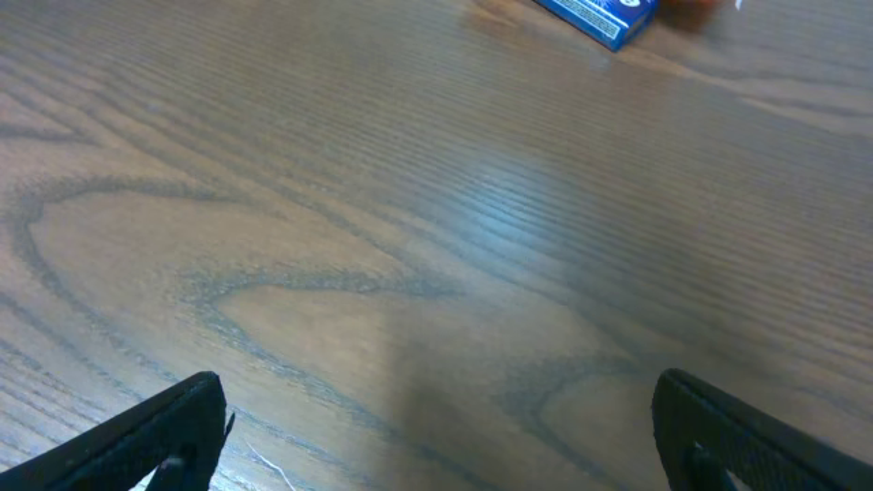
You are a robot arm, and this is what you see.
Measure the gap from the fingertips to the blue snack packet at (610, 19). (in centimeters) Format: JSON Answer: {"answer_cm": 25.3}
